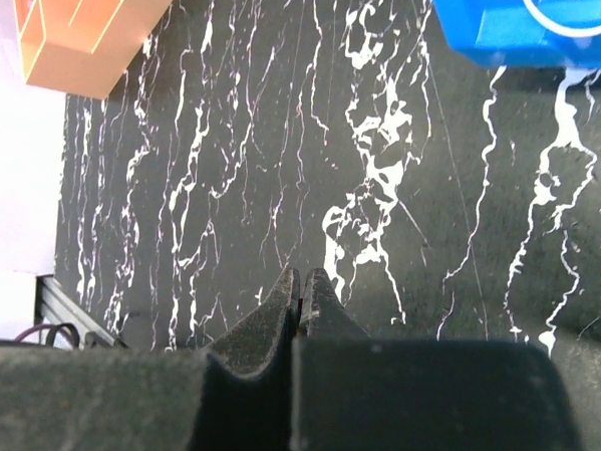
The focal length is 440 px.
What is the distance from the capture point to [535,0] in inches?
6.20

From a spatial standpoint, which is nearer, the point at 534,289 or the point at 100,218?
the point at 534,289

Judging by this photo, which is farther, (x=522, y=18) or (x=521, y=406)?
(x=522, y=18)

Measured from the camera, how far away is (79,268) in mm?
639

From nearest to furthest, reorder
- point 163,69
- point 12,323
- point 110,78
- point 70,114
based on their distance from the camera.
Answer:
point 163,69
point 110,78
point 70,114
point 12,323

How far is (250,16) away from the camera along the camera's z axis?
36.4cm

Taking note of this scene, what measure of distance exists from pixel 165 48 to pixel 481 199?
380 mm

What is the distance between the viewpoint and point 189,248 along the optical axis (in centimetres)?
43.0

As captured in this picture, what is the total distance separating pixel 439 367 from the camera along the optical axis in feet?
0.105

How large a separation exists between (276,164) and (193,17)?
0.647 ft

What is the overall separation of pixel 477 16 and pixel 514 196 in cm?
9.0

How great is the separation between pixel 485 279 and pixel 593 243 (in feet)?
0.177

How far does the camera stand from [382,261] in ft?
0.883

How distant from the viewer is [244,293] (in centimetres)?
36.8

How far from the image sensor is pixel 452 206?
236 millimetres

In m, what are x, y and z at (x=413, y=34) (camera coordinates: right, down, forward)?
(0.068, -0.113, 0.254)

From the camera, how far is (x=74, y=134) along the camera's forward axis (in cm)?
65.7

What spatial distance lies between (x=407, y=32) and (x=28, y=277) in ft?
2.407

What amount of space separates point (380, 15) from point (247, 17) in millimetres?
141

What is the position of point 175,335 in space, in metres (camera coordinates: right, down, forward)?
(-0.126, 0.112, 0.449)

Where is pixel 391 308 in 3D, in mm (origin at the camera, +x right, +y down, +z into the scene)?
(56, 51, 264)

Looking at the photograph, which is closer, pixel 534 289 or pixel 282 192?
pixel 534 289

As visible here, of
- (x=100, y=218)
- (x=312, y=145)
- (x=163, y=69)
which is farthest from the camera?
(x=100, y=218)
